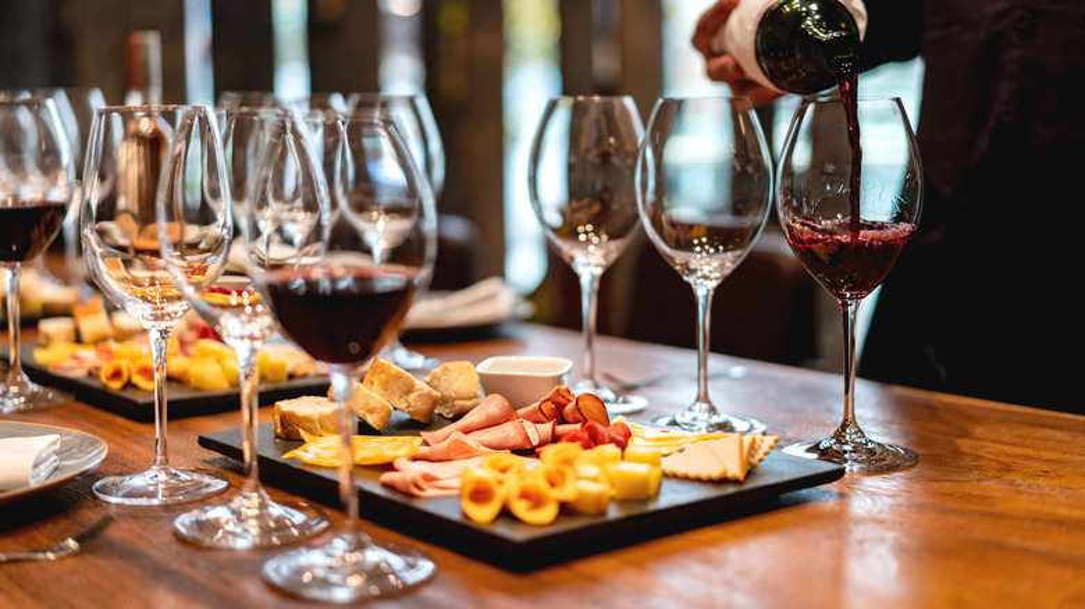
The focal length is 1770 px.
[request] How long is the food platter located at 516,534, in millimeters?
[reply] 319 millimeters.
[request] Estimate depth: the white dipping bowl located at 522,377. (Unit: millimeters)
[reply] 1120 millimeters.
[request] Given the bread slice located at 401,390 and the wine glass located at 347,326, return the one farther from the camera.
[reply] The bread slice.
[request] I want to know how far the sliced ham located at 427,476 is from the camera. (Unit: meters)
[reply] 0.921 meters.
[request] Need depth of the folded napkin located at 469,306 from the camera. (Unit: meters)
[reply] 1.565 meters.
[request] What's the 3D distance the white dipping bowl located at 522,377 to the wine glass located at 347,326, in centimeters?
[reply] 29.6 centimeters.
